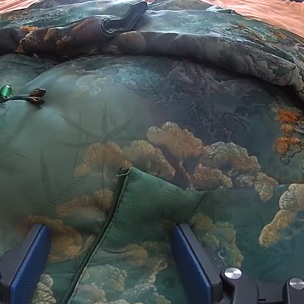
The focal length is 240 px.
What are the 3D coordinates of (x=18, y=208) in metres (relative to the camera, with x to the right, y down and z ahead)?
(-0.068, 0.029, 0.105)

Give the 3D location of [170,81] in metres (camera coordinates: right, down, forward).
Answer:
(0.015, -0.052, 0.170)

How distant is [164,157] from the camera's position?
12.9 centimetres

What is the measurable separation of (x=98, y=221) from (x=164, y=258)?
1.43 inches

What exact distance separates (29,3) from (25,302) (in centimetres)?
70.1

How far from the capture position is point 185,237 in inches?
3.85

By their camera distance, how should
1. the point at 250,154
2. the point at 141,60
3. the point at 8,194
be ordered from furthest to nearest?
1. the point at 141,60
2. the point at 250,154
3. the point at 8,194

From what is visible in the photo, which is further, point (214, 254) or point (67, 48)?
point (67, 48)

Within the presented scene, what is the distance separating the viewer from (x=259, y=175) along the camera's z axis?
0.430ft

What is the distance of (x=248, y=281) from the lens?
0.07 metres

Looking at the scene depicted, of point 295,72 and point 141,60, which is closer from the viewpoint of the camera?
point 295,72

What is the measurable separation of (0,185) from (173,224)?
0.311 ft

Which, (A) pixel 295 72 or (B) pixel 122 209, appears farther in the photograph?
(A) pixel 295 72

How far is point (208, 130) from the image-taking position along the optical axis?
0.15m

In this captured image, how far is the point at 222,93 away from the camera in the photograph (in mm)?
167

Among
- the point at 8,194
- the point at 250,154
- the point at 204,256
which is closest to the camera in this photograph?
the point at 204,256

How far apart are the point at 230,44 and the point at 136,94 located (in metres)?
0.10

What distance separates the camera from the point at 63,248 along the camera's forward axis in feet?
0.33

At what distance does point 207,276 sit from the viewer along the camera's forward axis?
7.4 cm

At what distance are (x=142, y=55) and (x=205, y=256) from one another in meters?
0.17

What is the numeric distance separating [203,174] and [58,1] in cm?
42.9

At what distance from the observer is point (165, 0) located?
374 mm

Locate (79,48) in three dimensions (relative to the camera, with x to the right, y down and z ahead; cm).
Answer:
(-6.5, -10.0, 20.2)
